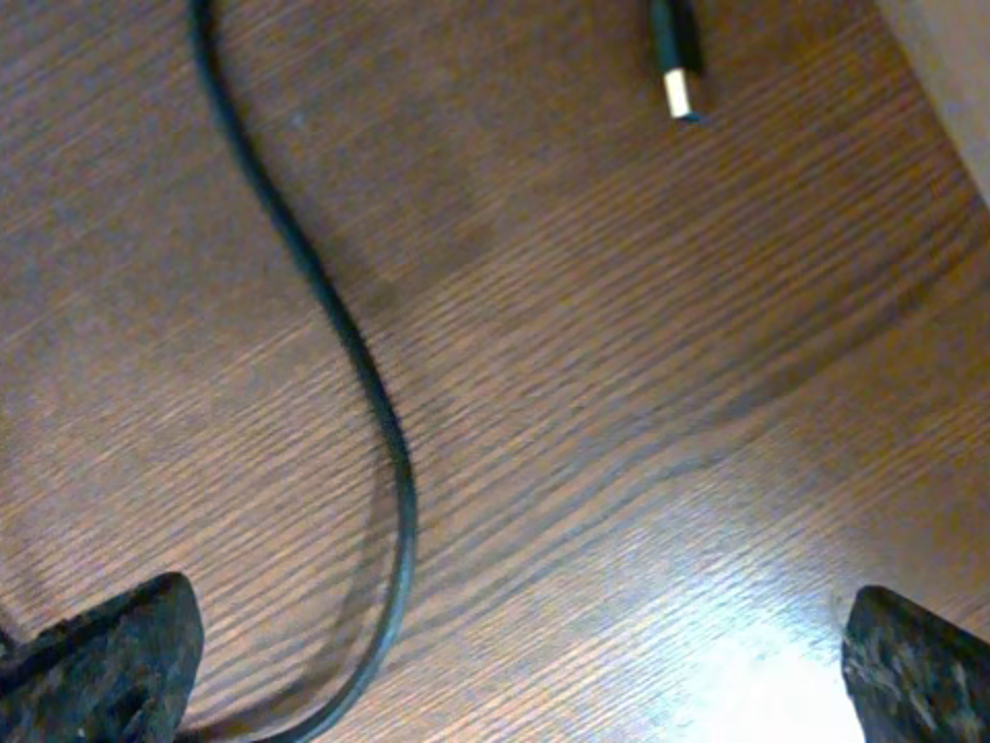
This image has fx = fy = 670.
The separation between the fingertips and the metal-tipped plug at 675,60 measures 14.6 centimeters.
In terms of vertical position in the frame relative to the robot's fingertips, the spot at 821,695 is further down.
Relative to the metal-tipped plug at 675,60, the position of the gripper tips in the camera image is lower.
